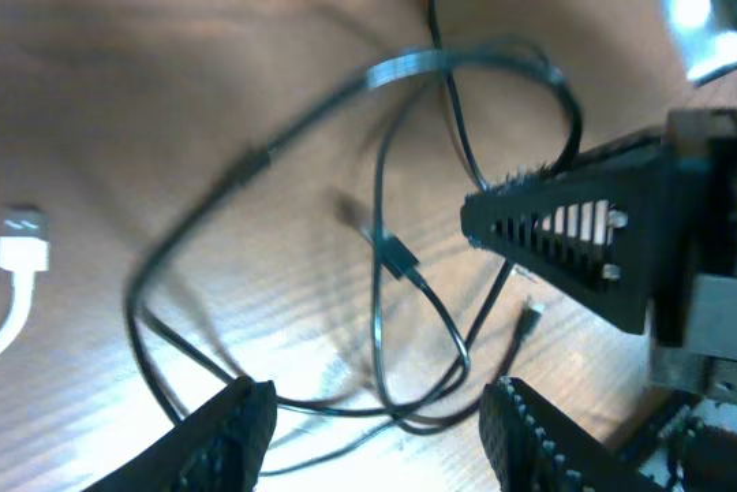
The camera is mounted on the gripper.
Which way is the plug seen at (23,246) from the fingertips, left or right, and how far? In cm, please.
15.6 to the left
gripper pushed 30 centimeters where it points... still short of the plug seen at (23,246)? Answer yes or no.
No
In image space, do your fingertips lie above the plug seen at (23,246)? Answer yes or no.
No
